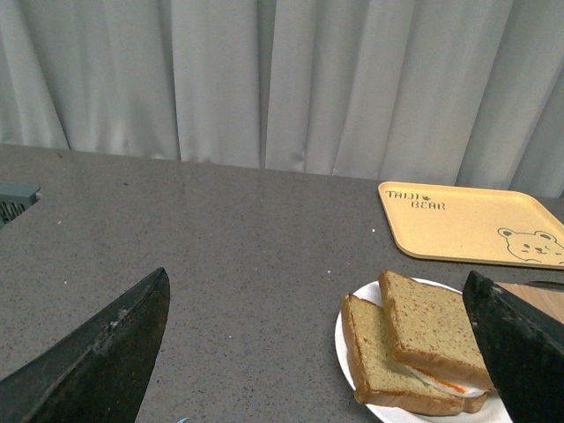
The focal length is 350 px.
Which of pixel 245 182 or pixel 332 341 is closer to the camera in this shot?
pixel 332 341

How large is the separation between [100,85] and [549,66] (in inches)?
32.28

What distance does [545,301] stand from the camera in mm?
453

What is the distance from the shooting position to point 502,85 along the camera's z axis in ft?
2.044

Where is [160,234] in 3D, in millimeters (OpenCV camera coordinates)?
(-187, 29, 543)

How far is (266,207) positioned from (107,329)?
0.558 metres

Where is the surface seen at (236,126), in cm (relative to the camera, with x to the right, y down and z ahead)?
(-9.0, -18.0, 70.7)

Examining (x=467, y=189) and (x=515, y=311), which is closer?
(x=515, y=311)

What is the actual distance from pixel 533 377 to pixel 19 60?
878mm

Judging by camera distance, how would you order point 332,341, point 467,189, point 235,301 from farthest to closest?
point 467,189, point 235,301, point 332,341

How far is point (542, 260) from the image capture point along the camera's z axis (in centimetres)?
54.5

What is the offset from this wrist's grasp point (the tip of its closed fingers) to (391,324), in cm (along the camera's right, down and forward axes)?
(9.4, 8.4, 23.0)

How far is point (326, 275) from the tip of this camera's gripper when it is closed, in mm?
393

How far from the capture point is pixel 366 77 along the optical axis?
0.621 metres

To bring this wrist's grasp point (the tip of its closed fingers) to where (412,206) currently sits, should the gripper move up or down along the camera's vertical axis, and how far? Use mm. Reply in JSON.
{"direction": "up", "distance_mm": 36}

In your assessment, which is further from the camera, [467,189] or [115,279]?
[467,189]

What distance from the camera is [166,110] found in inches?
28.34

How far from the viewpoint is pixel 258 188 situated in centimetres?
68.9

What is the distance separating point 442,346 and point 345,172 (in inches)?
18.28

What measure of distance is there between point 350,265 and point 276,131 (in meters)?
0.325

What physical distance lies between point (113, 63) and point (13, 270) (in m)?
0.420

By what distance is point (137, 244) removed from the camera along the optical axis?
522mm

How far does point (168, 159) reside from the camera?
0.782 metres

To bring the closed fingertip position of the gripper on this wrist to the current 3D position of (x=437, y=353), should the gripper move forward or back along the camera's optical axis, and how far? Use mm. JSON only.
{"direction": "forward", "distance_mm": 201}

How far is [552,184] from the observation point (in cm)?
71.9

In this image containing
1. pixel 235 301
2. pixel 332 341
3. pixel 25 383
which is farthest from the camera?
pixel 235 301

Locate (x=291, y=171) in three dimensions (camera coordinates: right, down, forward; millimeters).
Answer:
(21, -96, 758)
